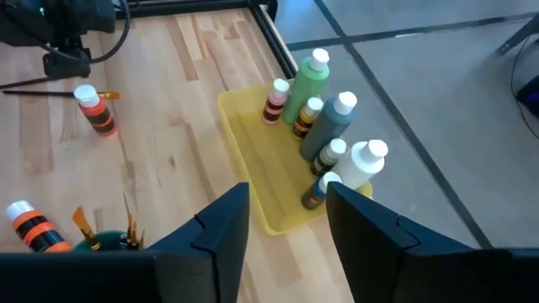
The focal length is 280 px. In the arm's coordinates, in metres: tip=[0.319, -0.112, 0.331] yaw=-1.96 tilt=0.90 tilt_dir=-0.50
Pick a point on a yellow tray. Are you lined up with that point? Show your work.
Yellow tray: at (252, 160)
Spot straight below the gripper: (241, 277)
Offset right in the image ≈ 0.009 m
Offset up in the image ≈ 0.192 m
Image right, in the arm's axes = (cos(yaw), sin(yaw)) = (cos(-1.96), sin(-1.96)) = (-0.379, -0.925)
Image up, in the arm's axes = (-sin(yaw), cos(yaw)) = (0.925, -0.379)
Move = offset right × image right + offset up × image up = 0.009 × (-0.379, -0.925) + 0.192 × (0.925, -0.379) = (0.174, -0.081) m
Target = tip + move = (0.319, -0.112) + (0.174, -0.081) = (0.493, -0.193) m
Length of the move = √(0.174² + (-0.081)²) = 0.192 m
Lined up (within 0.02 m)? 0.192 ≥ 0.02, so no
